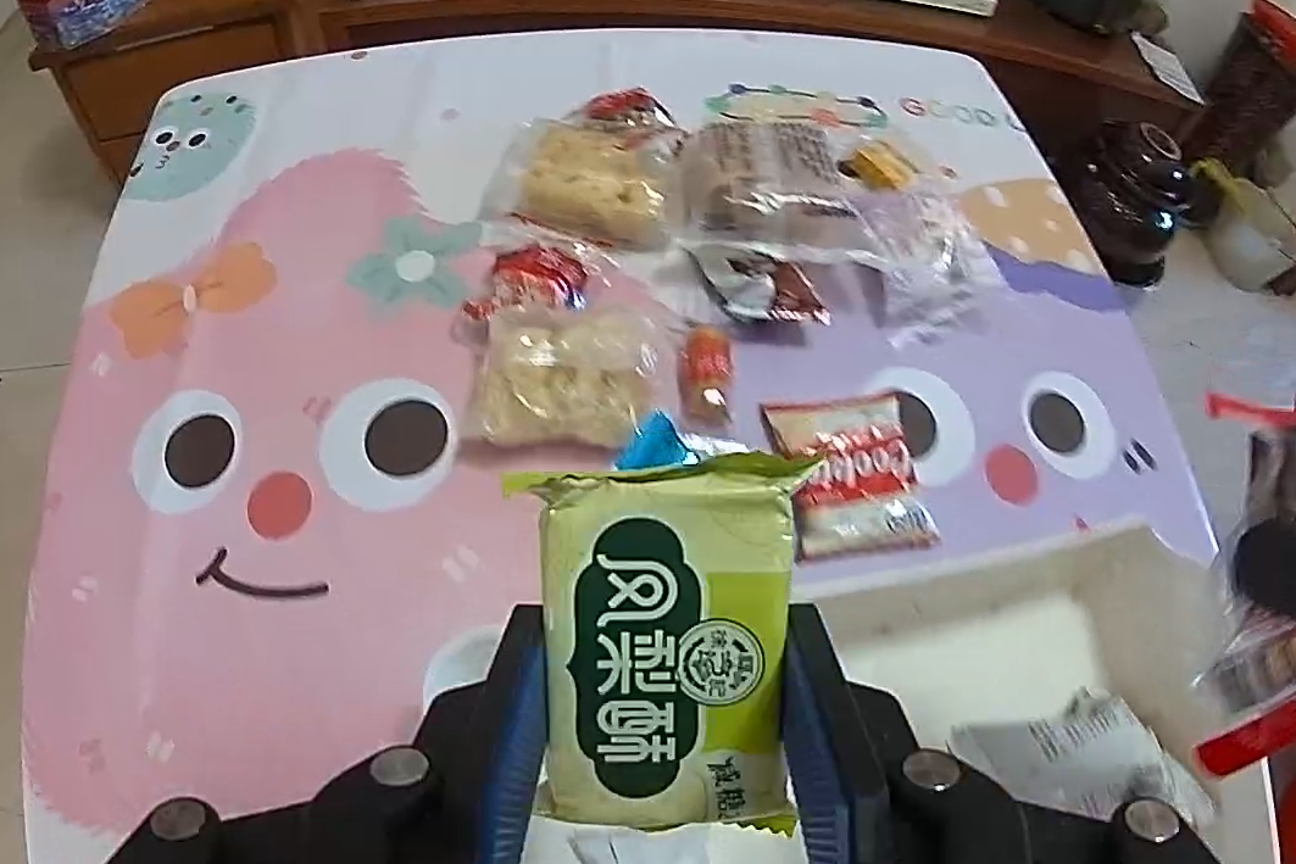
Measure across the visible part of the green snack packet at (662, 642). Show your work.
Physical span ≈ 3.5 cm
Edge pixels: (546, 645), (786, 640)
Span in pixels = √((786 - 546)² + (645 - 640)²) = 240 px
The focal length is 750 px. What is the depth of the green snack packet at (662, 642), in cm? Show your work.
Depth = focal length · physical span / span in pixels = 750 · 3.5 / 240 = 10.9 cm
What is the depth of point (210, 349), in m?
0.36
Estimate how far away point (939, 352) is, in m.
0.39
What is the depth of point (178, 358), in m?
0.35
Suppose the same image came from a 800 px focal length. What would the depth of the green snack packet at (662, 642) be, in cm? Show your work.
Depth = focal length · physical span / span in pixels = 800 · 3.5 / 240 = 11.7 cm
